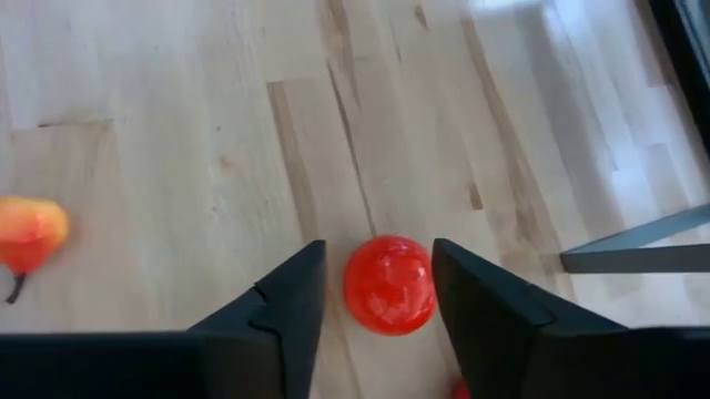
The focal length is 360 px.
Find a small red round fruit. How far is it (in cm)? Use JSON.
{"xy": [388, 285], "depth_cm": 18.3}
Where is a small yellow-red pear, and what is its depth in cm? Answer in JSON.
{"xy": [28, 235], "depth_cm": 15.5}
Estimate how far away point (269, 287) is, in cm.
7.4
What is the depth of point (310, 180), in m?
0.22
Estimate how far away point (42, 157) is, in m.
0.18
